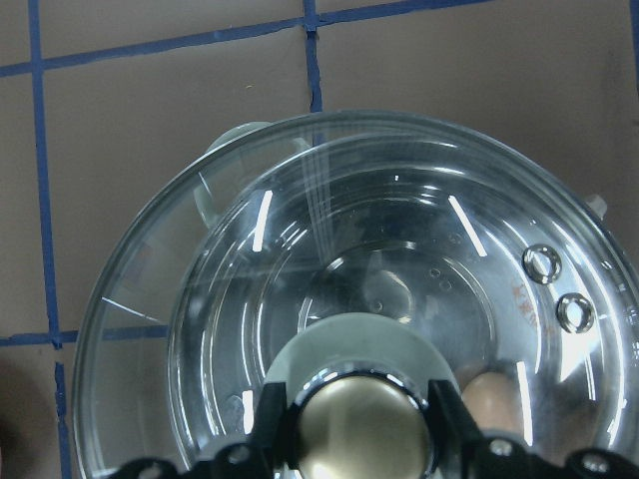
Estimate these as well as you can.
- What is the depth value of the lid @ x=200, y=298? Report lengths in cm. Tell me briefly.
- Maybe 23.5 centimetres.
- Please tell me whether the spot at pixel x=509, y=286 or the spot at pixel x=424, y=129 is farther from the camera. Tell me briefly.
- the spot at pixel x=509, y=286
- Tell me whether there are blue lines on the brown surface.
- Yes, there are
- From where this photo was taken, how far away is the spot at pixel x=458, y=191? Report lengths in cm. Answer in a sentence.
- I'd say 21.5 centimetres.
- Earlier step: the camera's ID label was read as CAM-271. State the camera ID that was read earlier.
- The camera ID read earlier was CAM-271.
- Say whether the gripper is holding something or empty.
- Holding something
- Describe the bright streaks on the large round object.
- Glare from reflected lights
